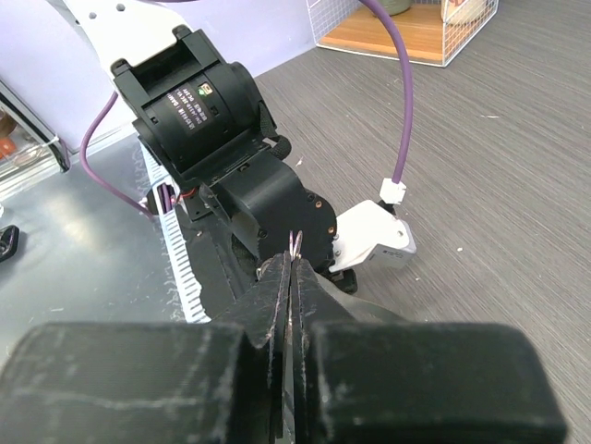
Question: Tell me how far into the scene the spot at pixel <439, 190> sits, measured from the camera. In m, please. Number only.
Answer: 0.475

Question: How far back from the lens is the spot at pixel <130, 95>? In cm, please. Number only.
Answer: 22.2

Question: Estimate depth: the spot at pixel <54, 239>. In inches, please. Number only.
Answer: 24.8

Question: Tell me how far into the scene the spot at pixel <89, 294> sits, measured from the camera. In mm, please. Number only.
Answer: 527

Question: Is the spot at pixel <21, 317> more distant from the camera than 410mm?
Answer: Yes

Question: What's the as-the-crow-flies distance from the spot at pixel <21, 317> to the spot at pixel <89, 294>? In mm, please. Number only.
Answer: 113

